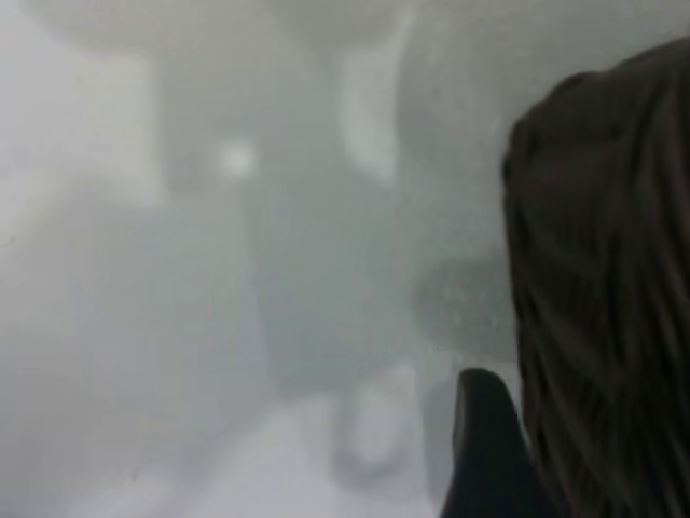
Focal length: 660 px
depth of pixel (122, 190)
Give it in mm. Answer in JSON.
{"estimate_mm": 179}
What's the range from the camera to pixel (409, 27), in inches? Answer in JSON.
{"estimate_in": 7.5}
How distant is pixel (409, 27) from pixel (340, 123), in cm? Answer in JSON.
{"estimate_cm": 3.3}
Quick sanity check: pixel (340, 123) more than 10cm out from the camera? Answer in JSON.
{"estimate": true}
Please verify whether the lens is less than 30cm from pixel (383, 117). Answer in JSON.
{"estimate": true}
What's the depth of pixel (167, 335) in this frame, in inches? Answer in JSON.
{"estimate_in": 7.5}
